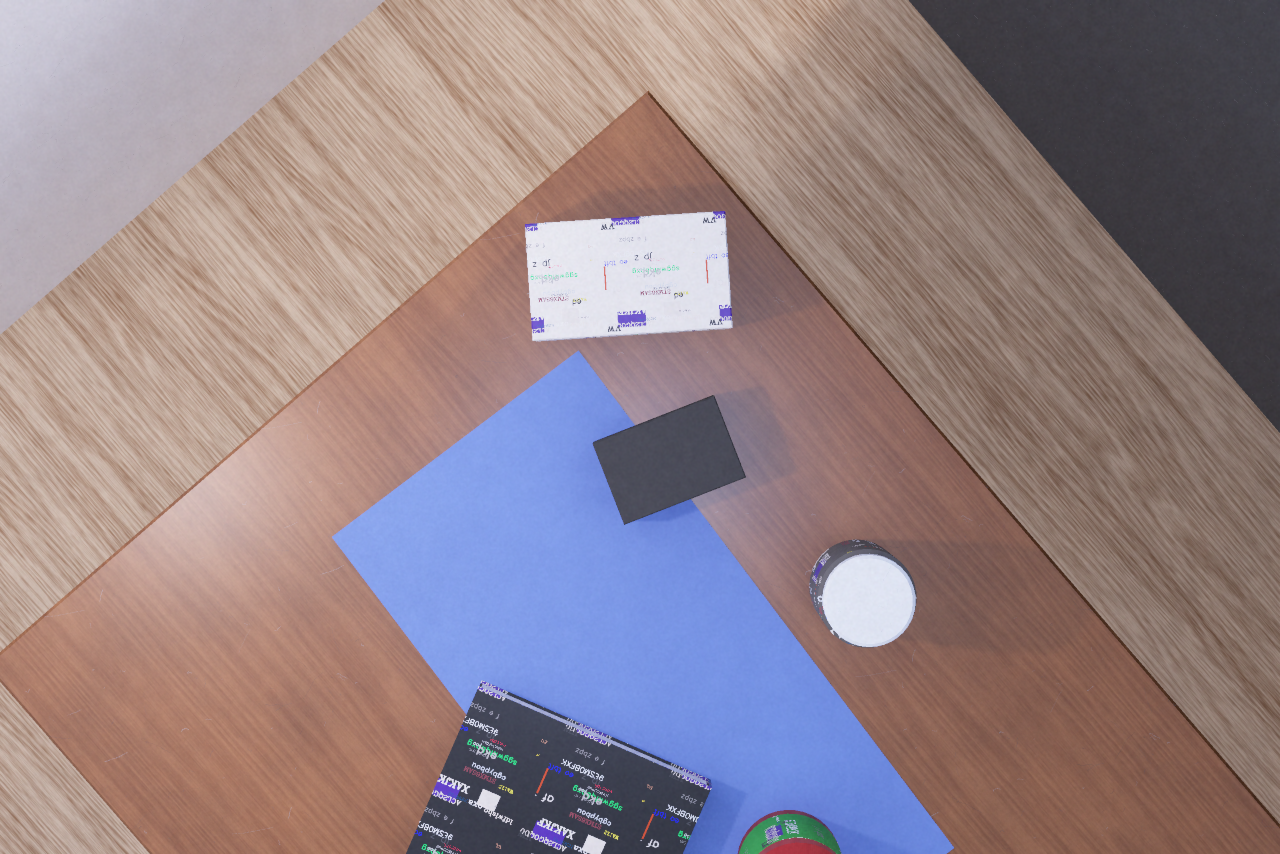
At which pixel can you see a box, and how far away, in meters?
(628, 276), 1.629 meters

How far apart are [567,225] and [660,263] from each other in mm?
62

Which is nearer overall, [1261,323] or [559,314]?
[559,314]

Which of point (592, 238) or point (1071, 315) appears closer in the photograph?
point (592, 238)

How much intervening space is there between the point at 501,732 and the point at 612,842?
100 millimetres

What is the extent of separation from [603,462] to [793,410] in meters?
0.13

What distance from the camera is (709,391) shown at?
170.4 cm

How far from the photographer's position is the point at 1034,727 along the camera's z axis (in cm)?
170.8

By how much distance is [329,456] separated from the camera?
1.71 meters

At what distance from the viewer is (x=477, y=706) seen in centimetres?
167.7

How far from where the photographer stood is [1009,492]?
8.282 feet

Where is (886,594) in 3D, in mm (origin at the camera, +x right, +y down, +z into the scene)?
(149, 101, 1595)

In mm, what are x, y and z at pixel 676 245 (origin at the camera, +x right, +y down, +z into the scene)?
(23, -112, 1628)

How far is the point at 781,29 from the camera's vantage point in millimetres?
2514

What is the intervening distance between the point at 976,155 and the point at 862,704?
936mm

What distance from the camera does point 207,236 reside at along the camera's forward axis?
8.272 ft

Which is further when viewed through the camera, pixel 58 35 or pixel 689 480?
pixel 58 35

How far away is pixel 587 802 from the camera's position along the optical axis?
1678 mm
